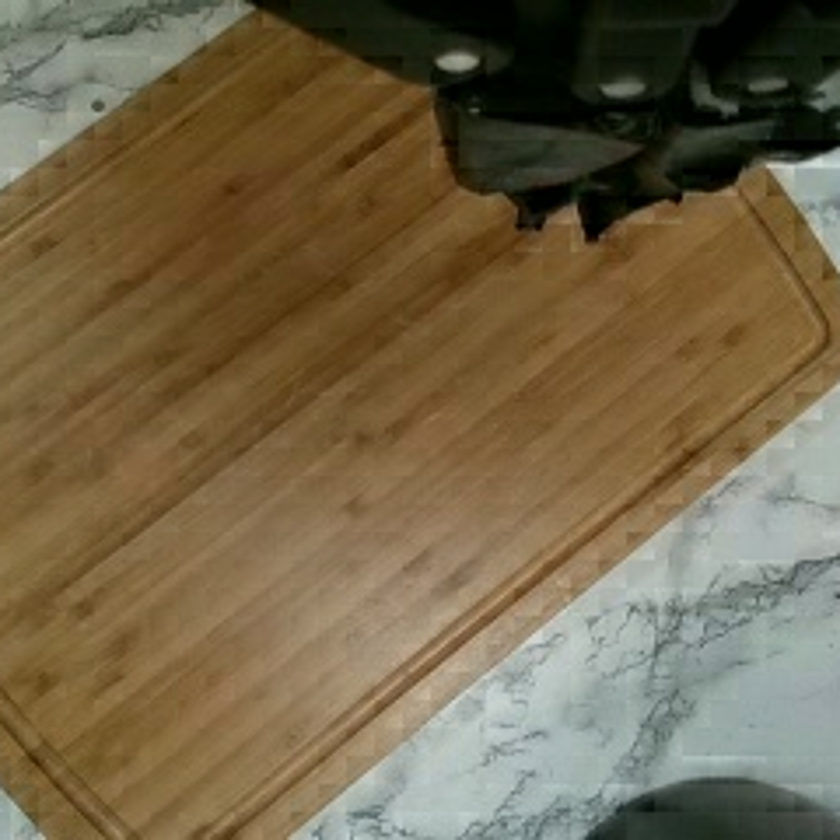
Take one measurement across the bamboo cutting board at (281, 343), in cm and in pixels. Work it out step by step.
Physical span ≈ 29.3 cm
Endpoints: (111, 116), (510, 648)
Apparent span = √((510 - 111)² + (648 - 116)²) = 665 px
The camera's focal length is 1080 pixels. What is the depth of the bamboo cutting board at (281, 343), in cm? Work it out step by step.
Distance = focal length × physical span / apparent span = 1080 × 29.3 / 665 = 47.6 cm
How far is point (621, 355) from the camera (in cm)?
47.0
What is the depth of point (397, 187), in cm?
48.2
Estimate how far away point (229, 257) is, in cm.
47.6
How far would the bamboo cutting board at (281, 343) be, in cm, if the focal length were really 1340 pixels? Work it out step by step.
Distance = focal length × physical span / apparent span = 1340 × 29.3 / 665 = 59.0 cm
